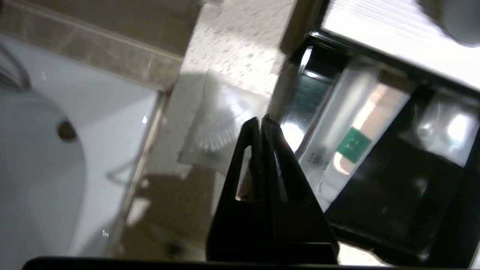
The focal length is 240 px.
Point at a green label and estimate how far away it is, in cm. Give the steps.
Location: (355, 143)
Edges: (345, 157), (362, 133)
Apparent size = sqrt((362 - 345)^2 + (157 - 133)^2) = 29 px
Real size ≈ 2.9 cm
Distance = focal length * real size / apparent size = 240 * 2.9 / 29 = 24.0 cm
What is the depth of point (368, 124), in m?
0.24
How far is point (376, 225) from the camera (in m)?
0.25
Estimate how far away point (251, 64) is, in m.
0.26
